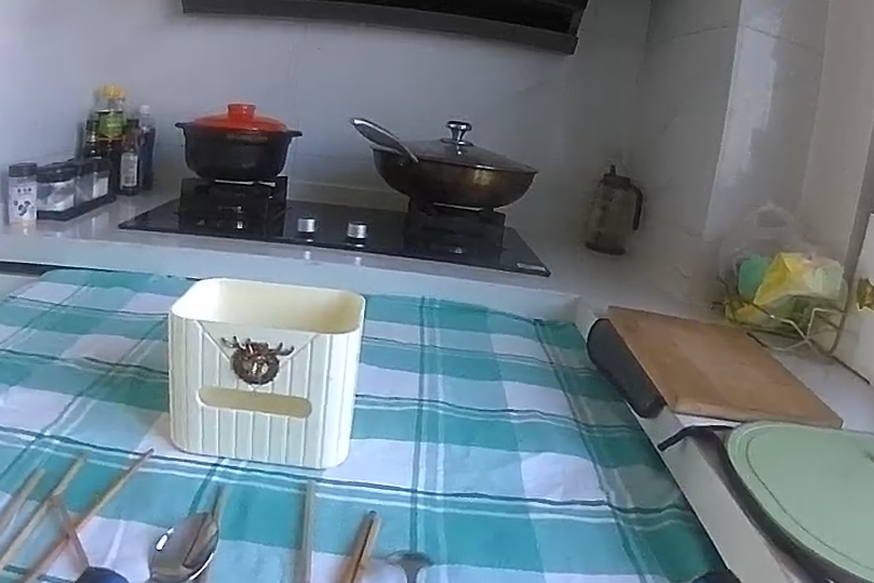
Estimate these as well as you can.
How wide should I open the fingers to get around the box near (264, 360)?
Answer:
about 6.2 inches
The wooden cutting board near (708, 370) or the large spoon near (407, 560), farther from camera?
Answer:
the wooden cutting board
